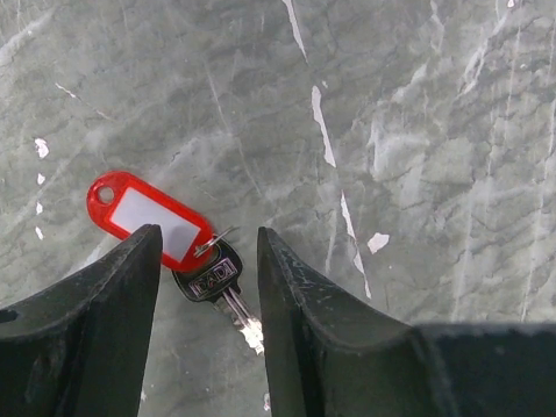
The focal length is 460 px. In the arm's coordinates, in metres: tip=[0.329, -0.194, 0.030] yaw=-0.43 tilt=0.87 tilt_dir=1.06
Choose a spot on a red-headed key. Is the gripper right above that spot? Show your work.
Red-headed key: pixel (123, 203)
Going straight down, the gripper lands at: (226, 234)
Gap right in the picture ≈ -0.037 m
Gap up in the picture ≈ 0.011 m
Picture right, in the arm's axes = (cos(yaw), sin(yaw)) = (cos(-0.43), sin(-0.43)) = (0.909, -0.417)
Picture up, in the arm's axes = (-sin(yaw), cos(yaw)) = (0.417, 0.909)
Move = gap right × picture right + gap up × picture up = -0.037 × (0.909, -0.417) + 0.011 × (0.417, 0.909) = (-0.029, 0.025) m
Goal = tip + move = (0.329, -0.194) + (-0.029, 0.025) = (0.300, -0.169) m
Distance to move = √((-0.029)² + 0.025²) = 0.038 m
Lined up (within 0.02 m)? 0.038 ≥ 0.02, so no
